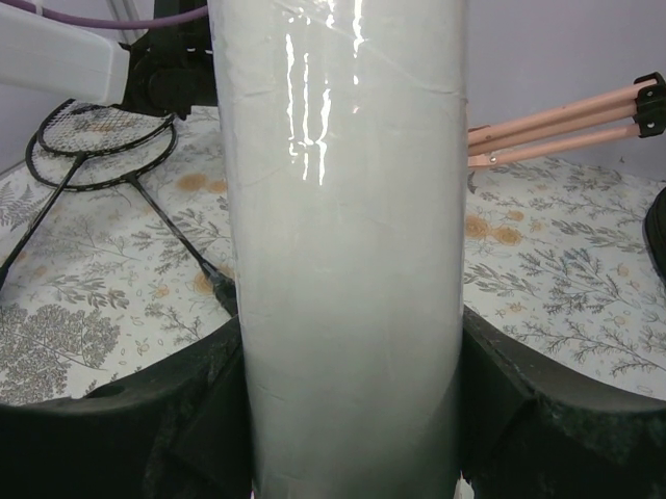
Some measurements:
Q: Give me the depth of pixel 581,219. (Unit: centimeters)
A: 50.3 centimetres
Q: Give me the depth of pixel 162,314. (Unit: centimeters)
A: 44.7 centimetres
Q: Give me the depth of pixel 527,197. (Unit: centimeters)
A: 53.7 centimetres
Q: Give me the depth of pixel 110,81. (Unit: centimeters)
A: 40.4 centimetres
Q: Give me the depth of pixel 175,282. (Unit: centimeters)
A: 47.6 centimetres
